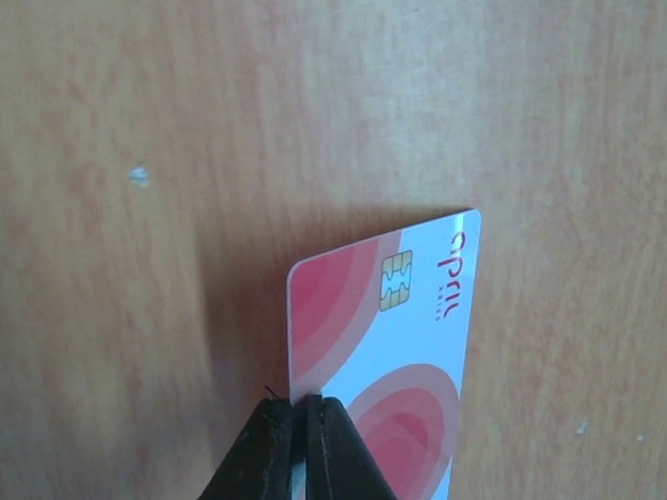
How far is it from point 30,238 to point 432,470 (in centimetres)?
10.8

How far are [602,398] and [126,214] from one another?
136mm

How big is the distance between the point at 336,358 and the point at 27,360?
0.059 m

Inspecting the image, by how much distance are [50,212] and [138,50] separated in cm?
3.2

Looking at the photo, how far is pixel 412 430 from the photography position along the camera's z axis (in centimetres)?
12.3

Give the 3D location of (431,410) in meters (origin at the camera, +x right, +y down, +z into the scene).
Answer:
(0.023, 0.038, 0.125)

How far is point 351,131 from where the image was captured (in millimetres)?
101

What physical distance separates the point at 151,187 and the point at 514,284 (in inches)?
3.37

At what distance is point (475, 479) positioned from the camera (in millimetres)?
146

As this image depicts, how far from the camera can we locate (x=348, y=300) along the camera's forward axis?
0.102m

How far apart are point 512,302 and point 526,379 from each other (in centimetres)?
2.4

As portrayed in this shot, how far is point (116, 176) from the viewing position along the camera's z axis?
8.9 cm

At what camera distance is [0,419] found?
96 millimetres

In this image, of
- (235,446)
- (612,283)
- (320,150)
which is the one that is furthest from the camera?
(612,283)

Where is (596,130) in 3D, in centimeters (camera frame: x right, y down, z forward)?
(5.9, -2.7, 12.0)

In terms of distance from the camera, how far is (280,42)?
9.1 centimetres

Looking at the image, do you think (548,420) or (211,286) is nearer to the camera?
(211,286)

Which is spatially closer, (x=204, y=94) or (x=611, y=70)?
(x=204, y=94)

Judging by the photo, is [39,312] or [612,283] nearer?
[39,312]

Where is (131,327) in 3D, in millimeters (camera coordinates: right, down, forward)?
(-39, 15, 99)

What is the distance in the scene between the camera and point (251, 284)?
10.5 cm

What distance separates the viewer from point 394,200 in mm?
109

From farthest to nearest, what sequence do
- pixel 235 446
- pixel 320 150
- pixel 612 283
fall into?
pixel 612 283 > pixel 320 150 > pixel 235 446
